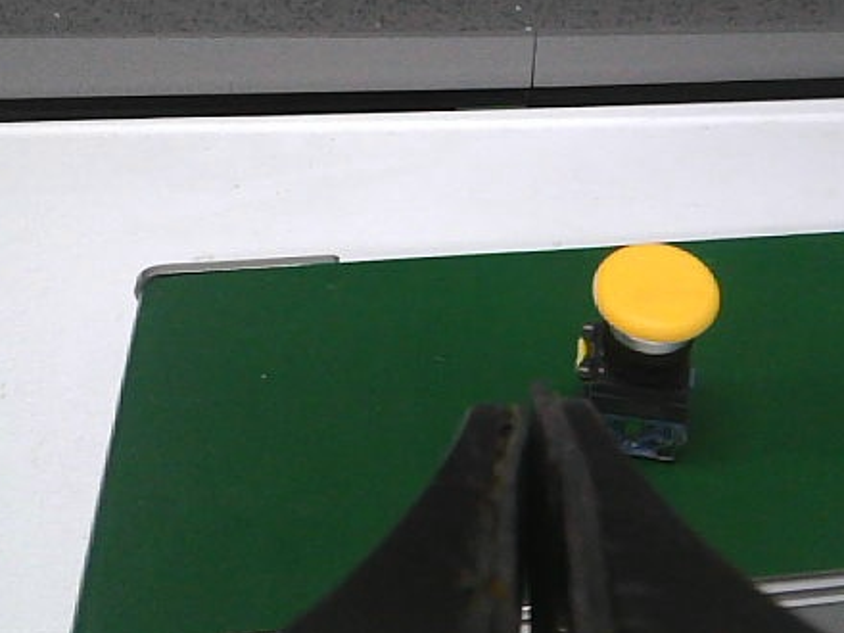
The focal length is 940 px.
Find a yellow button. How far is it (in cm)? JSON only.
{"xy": [656, 292], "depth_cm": 28.3}
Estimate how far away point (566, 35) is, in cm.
54.2
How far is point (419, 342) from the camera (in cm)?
35.9
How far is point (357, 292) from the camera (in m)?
0.374
